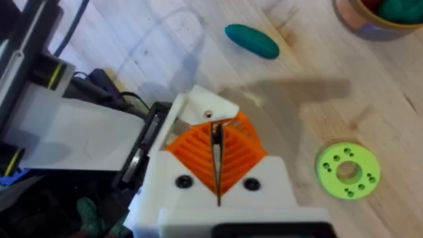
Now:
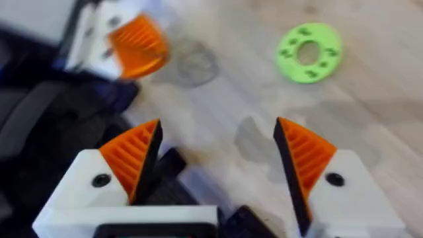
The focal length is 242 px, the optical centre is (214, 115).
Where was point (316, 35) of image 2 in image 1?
[358, 158]
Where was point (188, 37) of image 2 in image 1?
hidden
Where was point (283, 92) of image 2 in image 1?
[312, 195]
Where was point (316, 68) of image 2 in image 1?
[353, 188]
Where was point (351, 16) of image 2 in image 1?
[391, 145]
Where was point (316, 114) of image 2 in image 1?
[339, 222]
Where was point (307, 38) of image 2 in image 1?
[350, 158]
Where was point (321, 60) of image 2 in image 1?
[359, 182]
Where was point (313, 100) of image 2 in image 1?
[339, 210]
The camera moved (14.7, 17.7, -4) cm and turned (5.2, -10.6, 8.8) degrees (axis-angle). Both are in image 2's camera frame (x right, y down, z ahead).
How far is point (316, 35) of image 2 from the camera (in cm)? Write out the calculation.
In image 1: (358, 158)
Lens distortion: small
Corrected for the turn = (358, 158) rotated by (-5.2, 10.6, -8.8) degrees = (438, 159)
Disparity in y = 159 - 35 = 124 px
Pixels from centre = 159 - 115 = 44 px
Depth = (focal length · move down - pixels from centre · move ahead) / disparity = (242 · 17.7 - 44 · (-4)) / 124 = (4283.4 - (-176)) / 124 = 4459.4 / 124 = 36.0 cm
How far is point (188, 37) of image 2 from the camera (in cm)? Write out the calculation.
In image 1: hidden, so can't triangulate
Depth ≈ 45.1 cm
